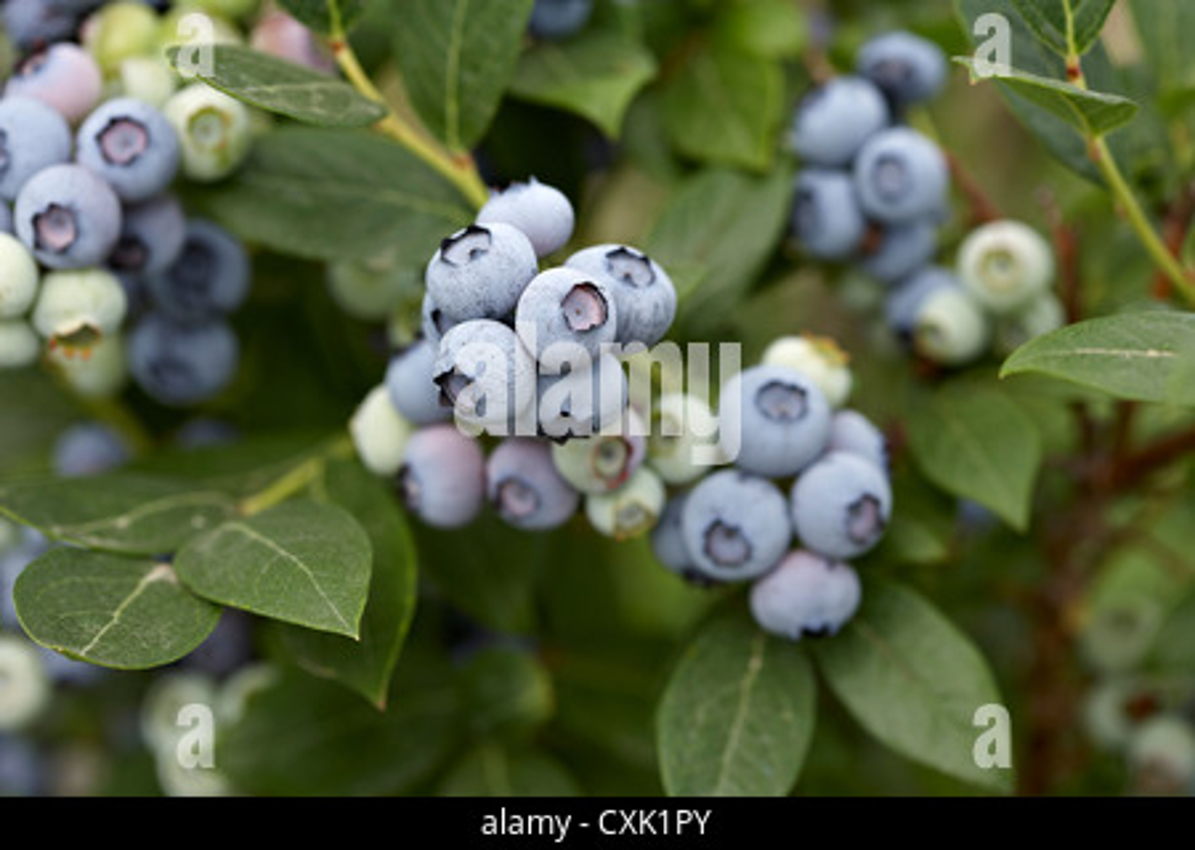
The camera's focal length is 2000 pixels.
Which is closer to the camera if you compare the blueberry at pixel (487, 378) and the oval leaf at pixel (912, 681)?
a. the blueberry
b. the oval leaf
a
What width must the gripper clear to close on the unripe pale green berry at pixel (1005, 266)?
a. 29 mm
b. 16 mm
b
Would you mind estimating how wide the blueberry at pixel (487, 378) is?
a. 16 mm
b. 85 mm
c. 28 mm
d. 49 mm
a
